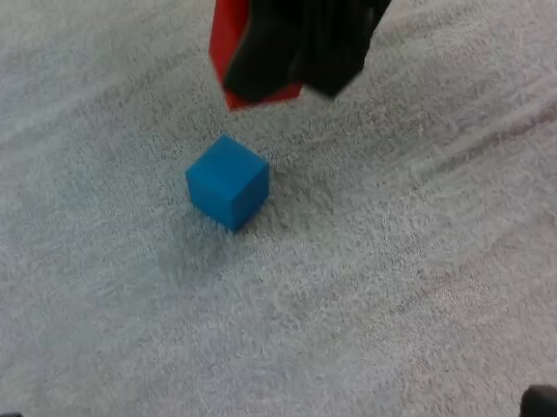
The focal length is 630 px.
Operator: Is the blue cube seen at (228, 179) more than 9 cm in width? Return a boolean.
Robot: False
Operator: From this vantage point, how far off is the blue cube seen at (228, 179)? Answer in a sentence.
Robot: I'd say 36.2 cm.
